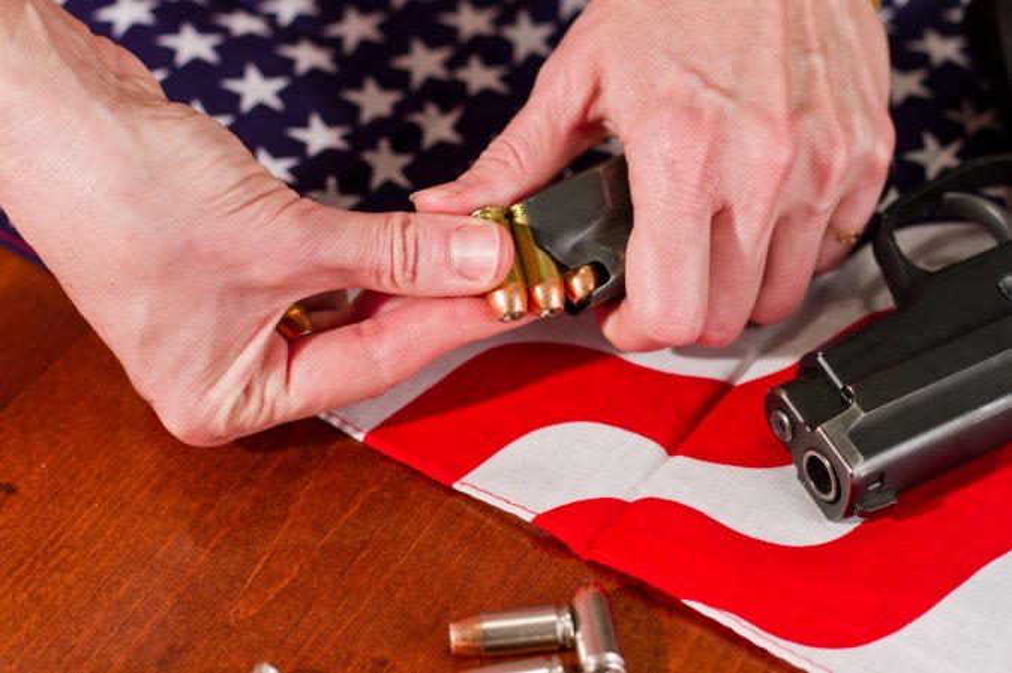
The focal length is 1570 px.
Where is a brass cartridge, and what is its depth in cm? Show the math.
Position in the image: (513, 631)
Endpoints: (450, 639), (573, 625)
Size in the image = √((573 − 450)² + (639 − 625)²) = 124 px
True size ≈ 2.8 cm
Depth = focal length × true size / size in the image = 1570 × 2.8 / 124 = 35.5 cm
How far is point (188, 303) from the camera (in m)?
0.367
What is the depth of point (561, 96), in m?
0.416
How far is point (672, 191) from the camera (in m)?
0.393
